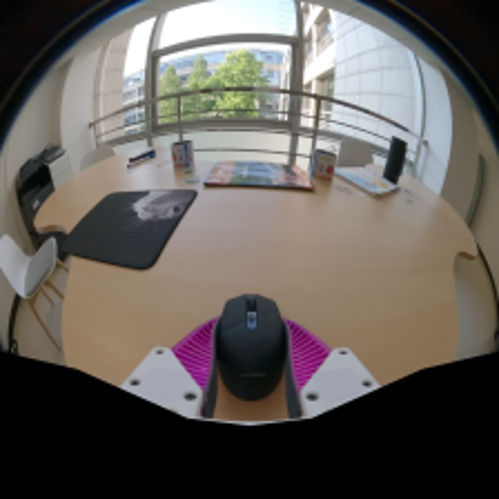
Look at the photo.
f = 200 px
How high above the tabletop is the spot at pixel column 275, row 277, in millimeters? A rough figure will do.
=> 0 millimeters
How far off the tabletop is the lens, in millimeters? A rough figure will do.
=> 197 millimeters
